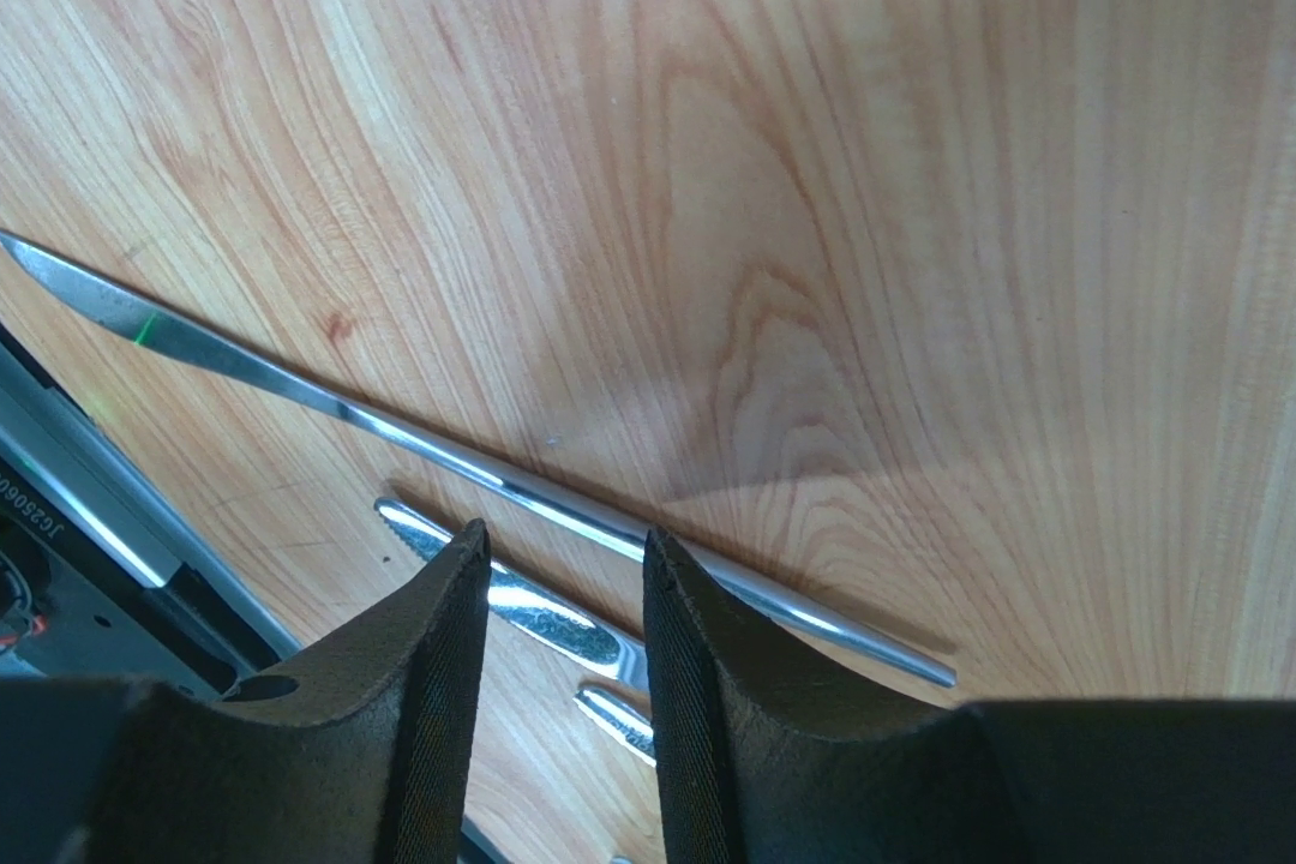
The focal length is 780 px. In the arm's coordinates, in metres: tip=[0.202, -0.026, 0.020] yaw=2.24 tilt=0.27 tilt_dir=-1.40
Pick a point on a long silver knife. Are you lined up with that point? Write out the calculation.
Long silver knife: at (139, 319)
Where the gripper would land: (584, 480)
Gap right in the picture ≈ -0.095 m
Gap up in the picture ≈ 0.023 m
Picture right, in the arm's axes = (cos(yaw), sin(yaw)) = (cos(2.24), sin(2.24)) = (-0.620, 0.784)
Picture up, in the arm's axes = (-sin(yaw), cos(yaw)) = (-0.784, -0.620)
Move = gap right · picture right + gap up · picture up = -0.095 · (-0.620, 0.784) + 0.023 · (-0.784, -0.620) = (0.041, -0.089) m
New position = tip + move = (0.202, -0.026) + (0.041, -0.089) = (0.243, -0.115) m
Distance to move = √(0.041² + (-0.089)²) = 0.098 m
Lined up (within 0.02 m)? 0.098 ≥ 0.02, so no
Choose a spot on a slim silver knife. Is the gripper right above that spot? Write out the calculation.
Slim silver knife: at (544, 616)
Where the gripper would land: (584, 480)
Gap right in the picture ≈ -0.009 m
Gap up in the picture ≈ -0.050 m
Picture right, in the arm's axes = (cos(yaw), sin(yaw)) = (cos(2.24), sin(2.24)) = (-0.620, 0.784)
Picture up, in the arm's axes = (-sin(yaw), cos(yaw)) = (-0.784, -0.620)
Move = gap right · picture right + gap up · picture up = -0.009 · (-0.620, 0.784) + (-0.050) · (-0.784, -0.620) = (0.045, 0.024) m
New position = tip + move = (0.202, -0.026) + (0.045, 0.024) = (0.247, -0.002) m
Distance to move = √(0.045² + 0.024²) = 0.051 m
Lined up (within 0.02 m)? 0.051 ≥ 0.02, so no
